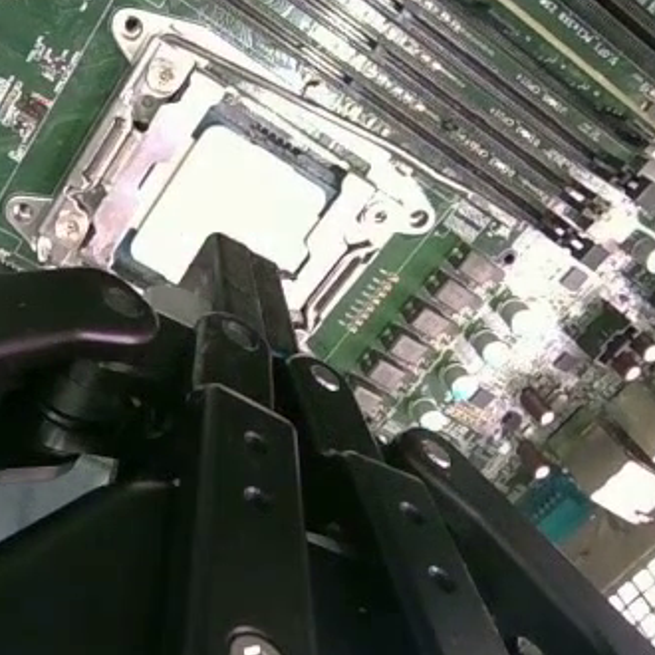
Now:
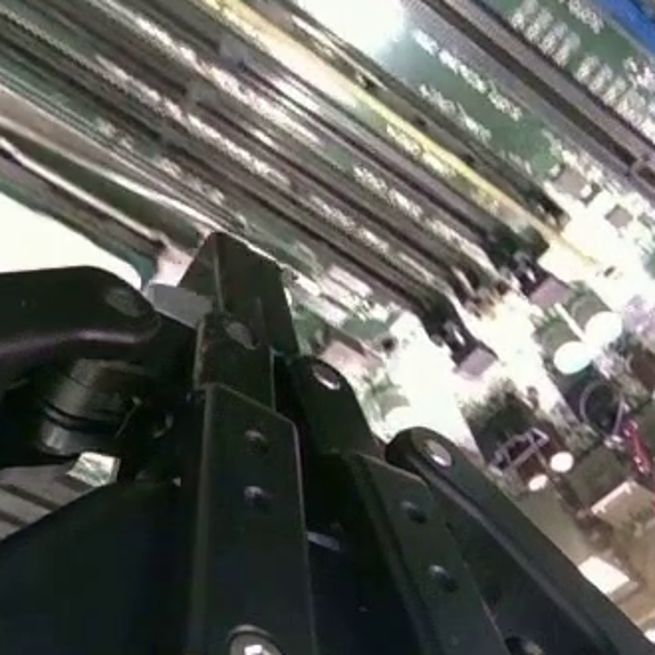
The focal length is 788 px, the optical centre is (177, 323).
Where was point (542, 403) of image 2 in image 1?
[631, 307]
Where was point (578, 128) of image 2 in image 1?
out of view
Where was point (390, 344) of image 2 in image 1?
[510, 258]
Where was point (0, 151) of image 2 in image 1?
[228, 96]
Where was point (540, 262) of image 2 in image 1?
[641, 173]
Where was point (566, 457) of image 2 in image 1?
out of view
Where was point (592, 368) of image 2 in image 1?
out of view
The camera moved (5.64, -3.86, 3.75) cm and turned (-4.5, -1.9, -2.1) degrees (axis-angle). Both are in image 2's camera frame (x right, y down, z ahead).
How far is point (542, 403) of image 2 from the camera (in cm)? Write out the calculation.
Same point in image 1: (631, 307)
Lens distortion: small
Corrected for the turn = (631, 307) rotated by (4.5, 1.9, 2.1) degrees = (670, 262)
Disparity in y = 262 − 403 = -141 px
Pixels from centre = 262 − 323 = -61 px
Depth = (focal length × move down − pixels from centre × move ahead) / disparity = (788 × (-3.86) − (-61) × 3.75) / (-141) = (-3041.68 − (-228.75)) / (-141) = -2812.93 / (-141) = 19.9 cm
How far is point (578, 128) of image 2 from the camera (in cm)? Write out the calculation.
Same point in image 1: out of view, so can't triangulate
Estimated depth ≈ 15.0 cm
